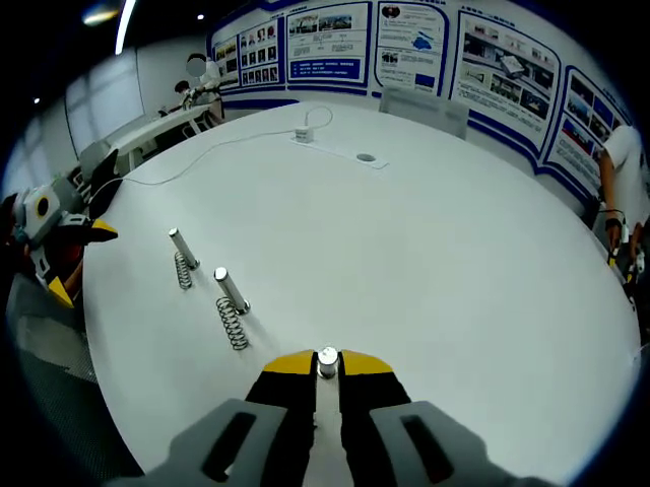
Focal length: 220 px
Input: Now determine: the spot at [186, 372] or the spot at [326, 218], which is farther from the camera?
Options: the spot at [186, 372] | the spot at [326, 218]
Output: the spot at [326, 218]
Input: Now determine: the spot at [496, 351] or the spot at [308, 176], which is farther from the camera?
Options: the spot at [308, 176] | the spot at [496, 351]
Output: the spot at [308, 176]
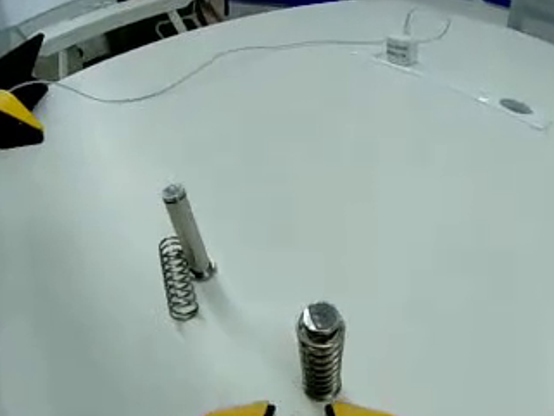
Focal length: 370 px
Input: Now determine: the spot at [330, 97] or the spot at [57, 6], which is farther from the camera?
Options: the spot at [57, 6] | the spot at [330, 97]
Output: the spot at [57, 6]
Input: Now determine: the spot at [320, 75] or the spot at [144, 352], which is farther from the camera?
Options: the spot at [144, 352] | the spot at [320, 75]
Output: the spot at [320, 75]
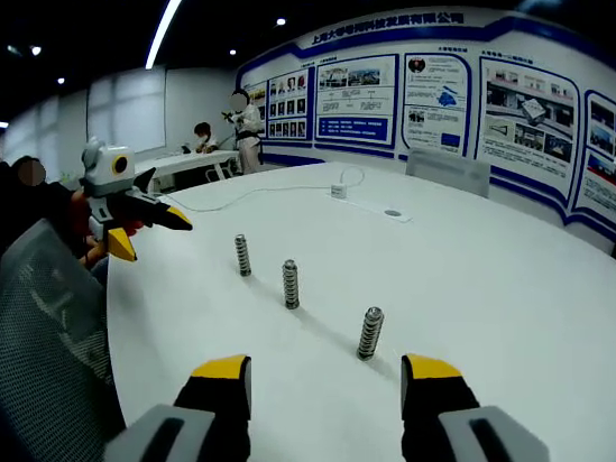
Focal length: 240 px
Input: Now determine: the spot at [240, 365] or the spot at [265, 52], which is farther from the camera?
Options: the spot at [265, 52] | the spot at [240, 365]
Output: the spot at [265, 52]
Input: Now determine: the spot at [374, 57] or the spot at [253, 92], which is farther from the camera?
Options: the spot at [374, 57] | the spot at [253, 92]
Output: the spot at [253, 92]
